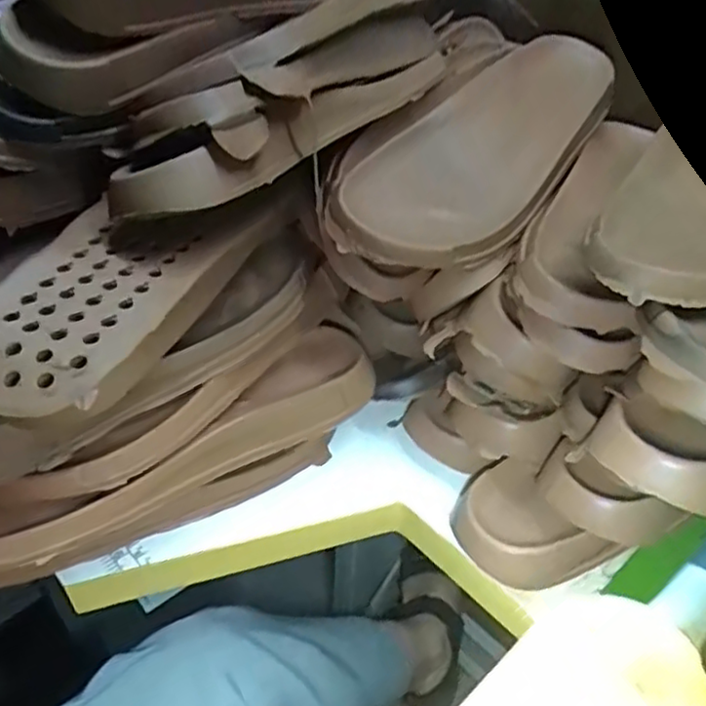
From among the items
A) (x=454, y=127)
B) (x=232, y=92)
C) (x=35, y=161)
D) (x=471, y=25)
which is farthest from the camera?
(x=471, y=25)

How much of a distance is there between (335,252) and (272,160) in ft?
0.226

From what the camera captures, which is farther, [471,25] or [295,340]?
[471,25]

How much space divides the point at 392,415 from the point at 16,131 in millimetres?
323

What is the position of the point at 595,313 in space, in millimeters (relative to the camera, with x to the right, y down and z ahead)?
(141, -23, 395)

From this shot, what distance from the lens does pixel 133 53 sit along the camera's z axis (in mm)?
444

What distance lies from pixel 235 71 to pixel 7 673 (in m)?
0.736

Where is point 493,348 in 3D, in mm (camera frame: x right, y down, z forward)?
(90, -3, 433)

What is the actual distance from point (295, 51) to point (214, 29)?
10.9 cm

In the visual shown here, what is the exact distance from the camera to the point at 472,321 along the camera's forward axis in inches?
17.28

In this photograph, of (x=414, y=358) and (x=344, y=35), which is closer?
(x=344, y=35)

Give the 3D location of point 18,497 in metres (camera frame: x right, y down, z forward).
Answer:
(-0.182, 0.079, 0.369)

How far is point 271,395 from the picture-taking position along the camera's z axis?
1.461ft

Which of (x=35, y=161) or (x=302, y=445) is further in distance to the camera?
(x=302, y=445)

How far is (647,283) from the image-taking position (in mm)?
341

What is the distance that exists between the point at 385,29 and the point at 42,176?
25.3 centimetres

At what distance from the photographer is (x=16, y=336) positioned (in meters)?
0.324

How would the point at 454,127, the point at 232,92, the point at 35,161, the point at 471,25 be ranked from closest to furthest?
the point at 232,92
the point at 35,161
the point at 454,127
the point at 471,25

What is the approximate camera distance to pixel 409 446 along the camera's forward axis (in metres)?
0.515

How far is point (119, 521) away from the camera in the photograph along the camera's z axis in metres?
0.388

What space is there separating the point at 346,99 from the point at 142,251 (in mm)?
171

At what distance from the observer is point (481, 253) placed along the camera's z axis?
0.444 meters

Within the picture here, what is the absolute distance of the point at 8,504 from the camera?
1.206 ft
